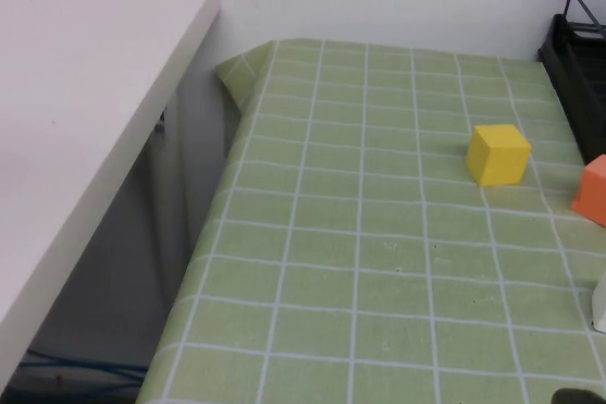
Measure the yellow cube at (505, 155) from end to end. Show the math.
Actual size ~ 5.0 cm
Edges: (468, 155), (529, 155)
Size in the image = 529 - 468 = 61 px
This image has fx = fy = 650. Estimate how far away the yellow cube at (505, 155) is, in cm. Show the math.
Depth = focal length * actual size / size in the image = 650 * 5.0 / 61 = 53.3 cm
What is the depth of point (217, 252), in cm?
45.7
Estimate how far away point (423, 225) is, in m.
0.498
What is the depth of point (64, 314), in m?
1.097
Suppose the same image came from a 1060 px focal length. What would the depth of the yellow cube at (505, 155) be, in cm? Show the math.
Depth = focal length * actual size / size in the image = 1060 * 5.0 / 61 = 86.9 cm
